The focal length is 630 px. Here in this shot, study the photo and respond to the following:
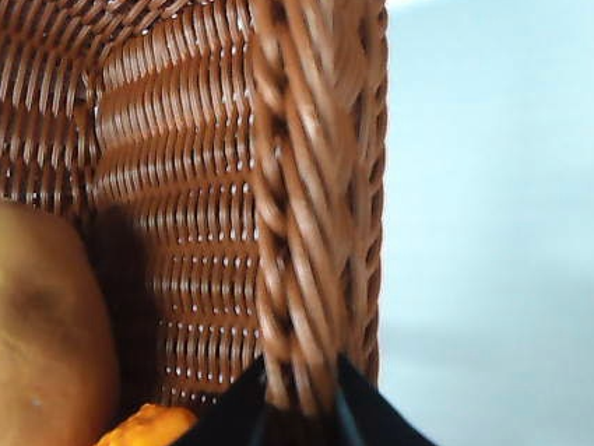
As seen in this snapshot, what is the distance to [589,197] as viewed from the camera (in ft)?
0.89

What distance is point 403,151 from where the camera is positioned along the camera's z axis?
13.08 inches

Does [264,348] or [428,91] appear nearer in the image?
[264,348]

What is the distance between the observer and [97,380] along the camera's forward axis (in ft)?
0.67

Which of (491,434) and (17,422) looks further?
(491,434)

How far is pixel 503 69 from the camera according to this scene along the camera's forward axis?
31.7 cm

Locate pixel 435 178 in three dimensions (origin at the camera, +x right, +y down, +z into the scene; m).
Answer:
(0.069, -0.022, 0.317)

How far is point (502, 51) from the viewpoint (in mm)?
321

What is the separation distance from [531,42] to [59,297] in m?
0.25

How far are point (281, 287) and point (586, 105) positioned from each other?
23.2cm

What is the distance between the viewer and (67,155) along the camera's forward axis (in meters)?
0.25

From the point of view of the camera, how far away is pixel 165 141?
221mm

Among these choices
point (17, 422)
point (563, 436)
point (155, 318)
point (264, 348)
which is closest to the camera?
point (264, 348)

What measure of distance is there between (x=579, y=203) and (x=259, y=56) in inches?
8.13

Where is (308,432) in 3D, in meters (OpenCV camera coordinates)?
(0.002, 0.036, 0.106)

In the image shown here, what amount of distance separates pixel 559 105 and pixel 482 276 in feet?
0.29

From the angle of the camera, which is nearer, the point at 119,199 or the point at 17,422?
the point at 17,422

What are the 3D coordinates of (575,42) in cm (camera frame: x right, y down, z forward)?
(13.1, -8.5, 30.1)

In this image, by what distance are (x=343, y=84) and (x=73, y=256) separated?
0.14 meters

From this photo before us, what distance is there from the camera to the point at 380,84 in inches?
5.78

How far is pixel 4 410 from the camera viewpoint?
18.3cm

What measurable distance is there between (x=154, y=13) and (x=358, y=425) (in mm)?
176

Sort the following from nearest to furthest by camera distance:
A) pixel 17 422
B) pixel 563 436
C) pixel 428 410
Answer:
pixel 17 422, pixel 563 436, pixel 428 410
